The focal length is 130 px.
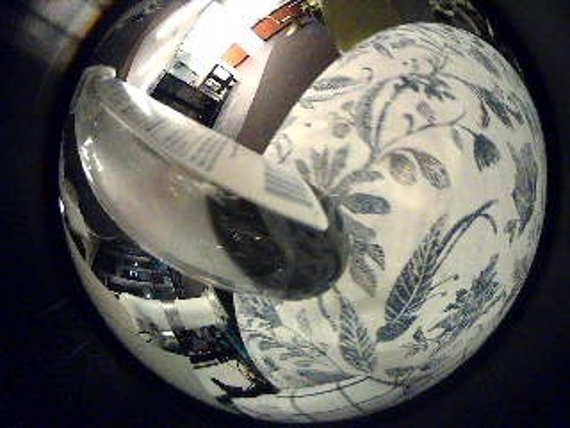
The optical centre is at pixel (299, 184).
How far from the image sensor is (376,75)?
0.357 ft

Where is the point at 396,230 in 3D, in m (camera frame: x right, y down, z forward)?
(0.064, 0.036, 0.077)

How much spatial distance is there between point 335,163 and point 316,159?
20 mm

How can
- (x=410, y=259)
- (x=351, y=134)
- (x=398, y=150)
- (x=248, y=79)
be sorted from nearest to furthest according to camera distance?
1. (x=410, y=259)
2. (x=398, y=150)
3. (x=351, y=134)
4. (x=248, y=79)

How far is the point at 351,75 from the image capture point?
0.414 feet

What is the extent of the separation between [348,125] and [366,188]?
0.06 meters

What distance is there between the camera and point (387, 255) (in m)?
0.08

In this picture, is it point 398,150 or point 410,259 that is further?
point 398,150

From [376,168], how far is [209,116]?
3.63 metres

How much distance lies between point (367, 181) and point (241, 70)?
15.024 feet

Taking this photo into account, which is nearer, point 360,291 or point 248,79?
point 360,291

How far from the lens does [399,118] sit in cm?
9.0

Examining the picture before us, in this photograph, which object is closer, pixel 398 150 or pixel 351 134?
pixel 398 150

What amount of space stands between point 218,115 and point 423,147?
3.50 metres

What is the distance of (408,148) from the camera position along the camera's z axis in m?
0.08

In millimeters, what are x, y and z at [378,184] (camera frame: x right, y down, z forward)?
(55, 4, 91)

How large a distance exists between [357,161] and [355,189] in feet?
0.08

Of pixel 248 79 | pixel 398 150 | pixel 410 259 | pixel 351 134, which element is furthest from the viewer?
pixel 248 79

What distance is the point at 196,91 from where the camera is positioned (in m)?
2.15

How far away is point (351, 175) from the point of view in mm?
103

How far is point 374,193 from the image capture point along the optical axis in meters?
0.09

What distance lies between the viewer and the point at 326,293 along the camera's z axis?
0.09 metres

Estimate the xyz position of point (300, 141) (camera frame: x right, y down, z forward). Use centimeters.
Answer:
(-0.3, -3.9, 13.9)
